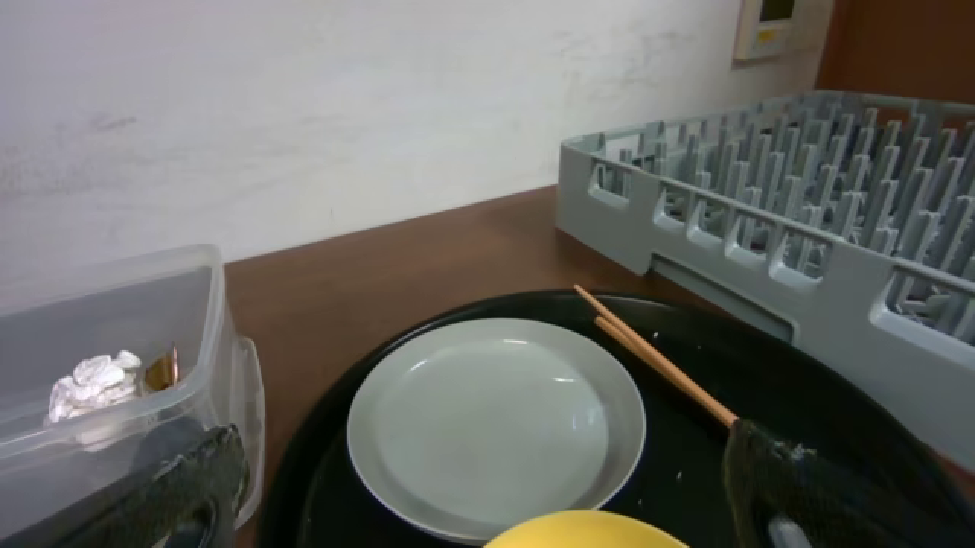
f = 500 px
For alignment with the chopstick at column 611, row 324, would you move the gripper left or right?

right

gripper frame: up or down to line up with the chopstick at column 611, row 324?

down

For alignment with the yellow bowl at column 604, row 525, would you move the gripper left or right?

right

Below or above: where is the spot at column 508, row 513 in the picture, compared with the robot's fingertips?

below

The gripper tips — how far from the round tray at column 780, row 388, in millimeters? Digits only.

324

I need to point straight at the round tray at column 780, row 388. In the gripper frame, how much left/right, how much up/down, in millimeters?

204 right and 150 down

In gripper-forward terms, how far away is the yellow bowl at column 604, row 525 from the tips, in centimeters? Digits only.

7.4

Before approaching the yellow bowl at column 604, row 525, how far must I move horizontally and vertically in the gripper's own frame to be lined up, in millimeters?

51 right and 121 down

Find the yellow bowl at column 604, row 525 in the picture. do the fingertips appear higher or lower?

higher

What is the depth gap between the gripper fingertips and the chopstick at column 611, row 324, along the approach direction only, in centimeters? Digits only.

27.0

